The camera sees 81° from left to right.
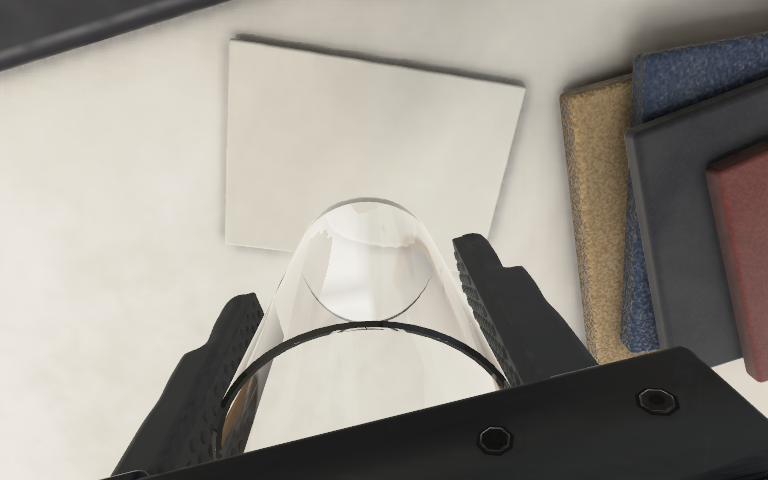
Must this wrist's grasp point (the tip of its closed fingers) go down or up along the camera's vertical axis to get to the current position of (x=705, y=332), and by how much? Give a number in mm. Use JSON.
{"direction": "down", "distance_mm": 43}

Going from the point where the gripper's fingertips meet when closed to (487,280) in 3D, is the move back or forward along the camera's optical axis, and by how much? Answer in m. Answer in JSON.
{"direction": "back", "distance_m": 0.038}

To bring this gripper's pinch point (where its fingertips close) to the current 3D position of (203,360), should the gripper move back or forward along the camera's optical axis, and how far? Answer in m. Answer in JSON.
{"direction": "back", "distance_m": 0.036}

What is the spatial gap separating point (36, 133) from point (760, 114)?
1.380 feet

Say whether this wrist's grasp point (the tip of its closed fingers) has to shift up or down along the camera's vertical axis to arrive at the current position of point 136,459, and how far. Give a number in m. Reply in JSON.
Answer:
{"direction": "down", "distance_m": 0.027}

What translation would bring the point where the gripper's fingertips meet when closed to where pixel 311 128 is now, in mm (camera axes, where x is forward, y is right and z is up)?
(123, -37, 86)

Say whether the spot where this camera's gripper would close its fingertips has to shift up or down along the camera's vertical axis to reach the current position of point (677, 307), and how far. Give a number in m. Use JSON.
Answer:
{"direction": "down", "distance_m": 0.026}

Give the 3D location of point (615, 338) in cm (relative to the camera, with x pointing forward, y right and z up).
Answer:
(33.1, 17.1, -7.3)

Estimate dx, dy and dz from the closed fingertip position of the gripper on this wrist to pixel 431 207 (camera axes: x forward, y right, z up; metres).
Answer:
(0.146, 0.040, 0.039)

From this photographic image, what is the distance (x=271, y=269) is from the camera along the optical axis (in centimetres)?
32.2

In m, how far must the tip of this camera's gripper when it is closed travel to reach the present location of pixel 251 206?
0.166

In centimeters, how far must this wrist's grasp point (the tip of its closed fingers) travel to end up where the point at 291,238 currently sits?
16.1

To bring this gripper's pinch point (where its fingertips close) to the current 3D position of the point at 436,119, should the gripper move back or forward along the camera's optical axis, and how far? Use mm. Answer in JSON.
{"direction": "forward", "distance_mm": 124}

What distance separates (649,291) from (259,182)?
26.6 centimetres

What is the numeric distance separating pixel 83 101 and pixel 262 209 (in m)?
0.124

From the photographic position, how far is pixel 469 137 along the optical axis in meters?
0.285

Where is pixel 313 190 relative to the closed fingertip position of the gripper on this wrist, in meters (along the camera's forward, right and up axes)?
(0.138, -0.038, 0.050)

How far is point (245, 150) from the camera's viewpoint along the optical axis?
0.281 meters

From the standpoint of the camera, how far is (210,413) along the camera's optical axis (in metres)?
0.104

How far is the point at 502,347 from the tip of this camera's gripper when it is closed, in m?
0.069
